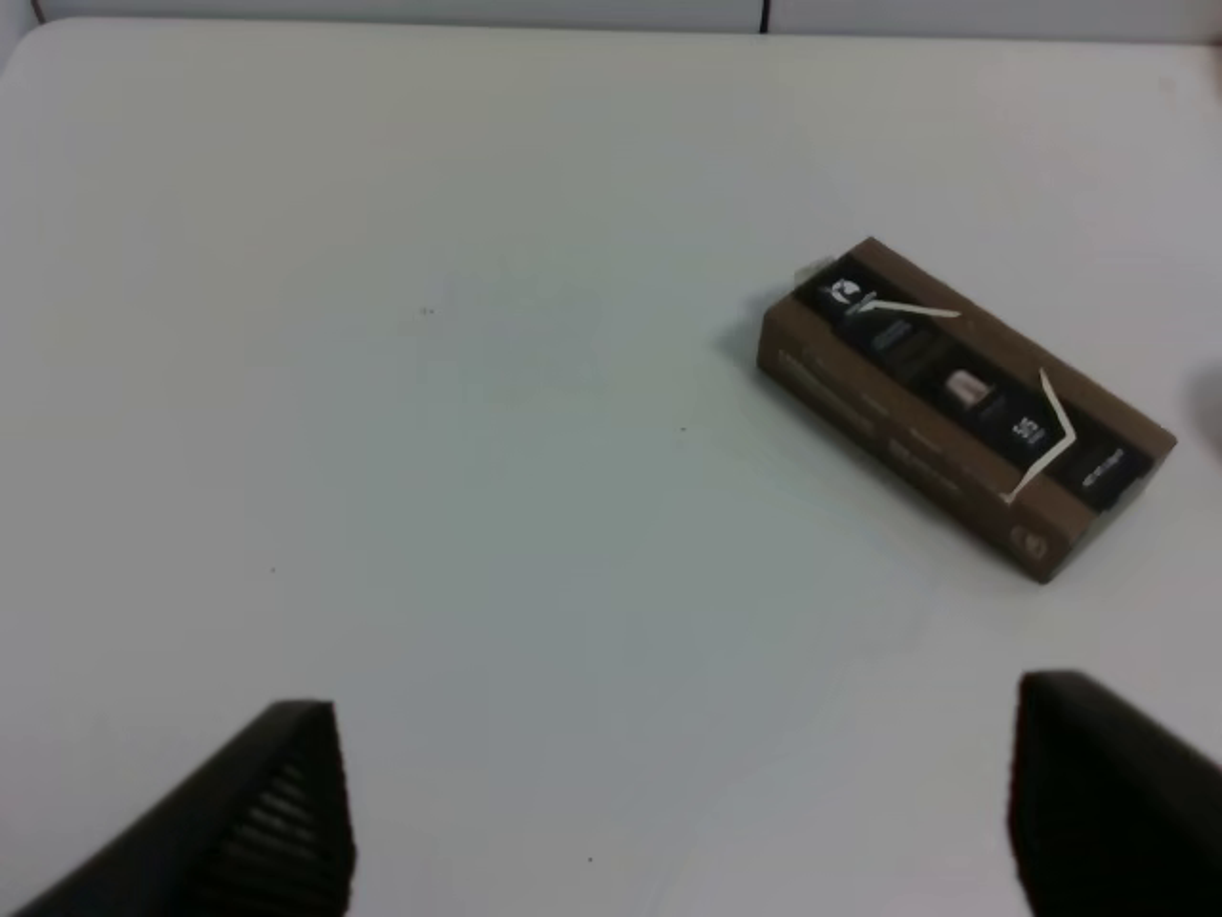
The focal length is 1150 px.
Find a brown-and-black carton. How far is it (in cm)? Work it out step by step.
Pixel: (986, 421)
Edge pixels: (807, 281), (1114, 514)
Span in pixels = sqrt((1114 - 807)**2 + (514 - 281)**2) = 385 px
Actual span ~ 15.1 cm
Distance from the camera = focal length * actual span / span in pixels = 1150 * 15.1 / 385 = 45.1 cm
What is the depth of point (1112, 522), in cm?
45.8
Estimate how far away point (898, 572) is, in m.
0.442
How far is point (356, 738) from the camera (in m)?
0.108
